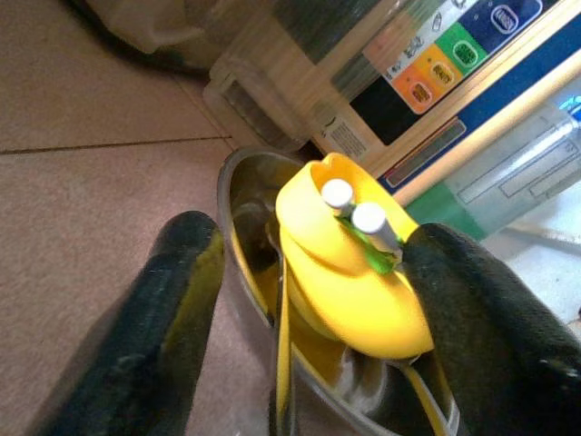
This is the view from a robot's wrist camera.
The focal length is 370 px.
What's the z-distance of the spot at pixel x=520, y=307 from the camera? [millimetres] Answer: Close to 63 millimetres.
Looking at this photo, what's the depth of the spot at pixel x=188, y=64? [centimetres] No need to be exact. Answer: The camera is 24 centimetres from the spot at pixel x=188, y=64.
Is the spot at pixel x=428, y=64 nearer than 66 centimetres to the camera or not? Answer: Yes
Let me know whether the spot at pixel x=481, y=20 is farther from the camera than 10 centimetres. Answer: Yes
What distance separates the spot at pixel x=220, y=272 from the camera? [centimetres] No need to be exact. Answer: 9 centimetres or so.
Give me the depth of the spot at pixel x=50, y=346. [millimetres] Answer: 97 millimetres or so.
